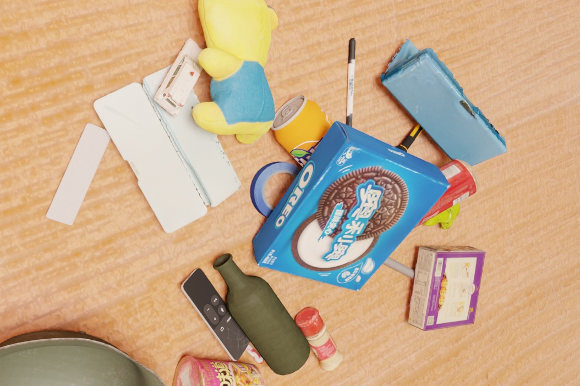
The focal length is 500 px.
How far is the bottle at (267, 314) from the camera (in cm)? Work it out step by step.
Edge pixels: (219, 256), (301, 367)
Real size: about 20.6 cm
Size in the image = sqrt((301 - 219)^2 + (367 - 256)^2) = 138 px
Depth = focal length * real size / size in the image = 500 * 20.6 / 138 = 74.6 cm
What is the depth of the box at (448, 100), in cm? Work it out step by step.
Edge pixels: (395, 53), (489, 159)
Real size: about 23.5 cm
Size in the image = sqrt((489 - 395)^2 + (159 - 53)^2) = 142 px
Depth = focal length * real size / size in the image = 500 * 23.5 / 142 = 82.7 cm
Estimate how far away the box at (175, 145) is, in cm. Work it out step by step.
Edge pixels: (130, 83), (205, 213)
Real size: about 20.1 cm
Size in the image = sqrt((205 - 130)^2 + (213 - 83)^2) = 150 px
Depth = focal length * real size / size in the image = 500 * 20.1 / 150 = 67.0 cm
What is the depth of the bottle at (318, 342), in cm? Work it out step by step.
Edge pixels: (302, 309), (335, 369)
Real size: about 11.1 cm
Size in the image = sqrt((335 - 302)^2 + (369 - 309)^2) = 68 px
Depth = focal length * real size / size in the image = 500 * 11.1 / 68 = 81.6 cm
